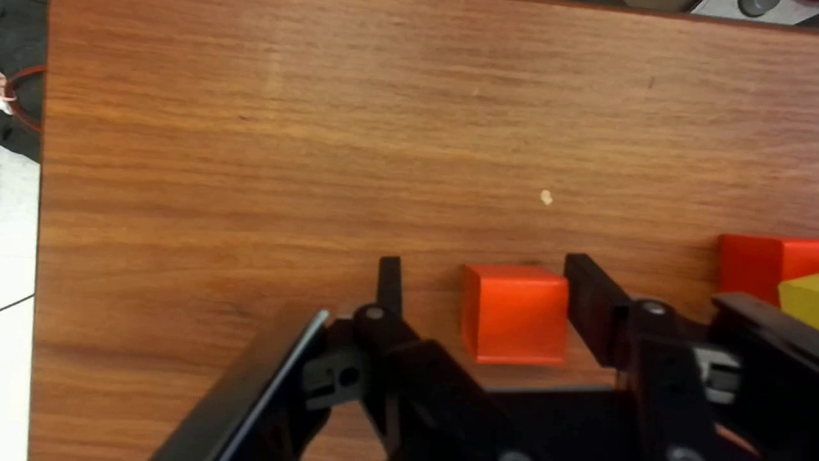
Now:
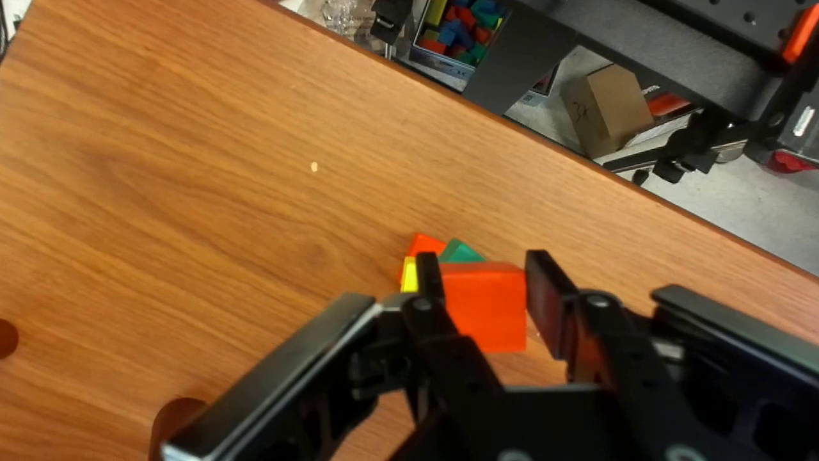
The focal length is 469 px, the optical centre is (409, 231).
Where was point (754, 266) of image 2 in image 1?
out of view
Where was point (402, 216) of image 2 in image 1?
[693, 219]
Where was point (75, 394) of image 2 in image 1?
out of view
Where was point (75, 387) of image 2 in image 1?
out of view
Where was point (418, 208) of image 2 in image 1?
[712, 198]
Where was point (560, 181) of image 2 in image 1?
out of view
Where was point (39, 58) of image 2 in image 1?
[91, 194]
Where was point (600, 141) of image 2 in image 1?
hidden
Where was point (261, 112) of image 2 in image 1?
[443, 147]
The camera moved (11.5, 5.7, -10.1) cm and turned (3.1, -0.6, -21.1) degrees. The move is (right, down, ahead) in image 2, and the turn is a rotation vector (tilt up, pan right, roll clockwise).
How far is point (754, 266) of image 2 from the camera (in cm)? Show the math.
In image 1: out of view, so can't triangulate
Depth ≈ 29.7 cm
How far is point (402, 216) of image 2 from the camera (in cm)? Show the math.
In image 1: (693, 219)
Lens distortion: small
Corrected for the turn = (693, 219) rotated by (-3.1, 0.6, 21.1) degrees = (682, 349)
Disparity in x = 682 − 402 = 280 px
Pixels from centre = 682 − 409 = 273 px
Depth = (focal length × move right − pixels from centre × move ahead) / disparity = (469 × 11.5 − 273 × (-10.1)) / 280 = (5393.5 − (-2757.3)) / 280 = 8150.8 / 280 = 29.1 cm
